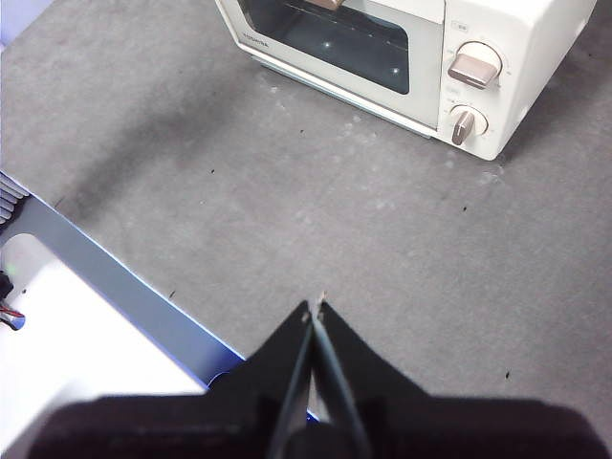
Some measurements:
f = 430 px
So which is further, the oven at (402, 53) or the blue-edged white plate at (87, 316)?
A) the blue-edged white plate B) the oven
A
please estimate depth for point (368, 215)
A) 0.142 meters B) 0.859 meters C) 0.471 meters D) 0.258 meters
C
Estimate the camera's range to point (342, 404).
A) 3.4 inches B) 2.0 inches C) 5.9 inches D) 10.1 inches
A
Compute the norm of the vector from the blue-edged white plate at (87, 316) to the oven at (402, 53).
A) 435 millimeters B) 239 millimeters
A
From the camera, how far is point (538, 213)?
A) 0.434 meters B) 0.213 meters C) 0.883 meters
A
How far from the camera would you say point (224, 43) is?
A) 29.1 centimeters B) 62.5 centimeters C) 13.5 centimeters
B
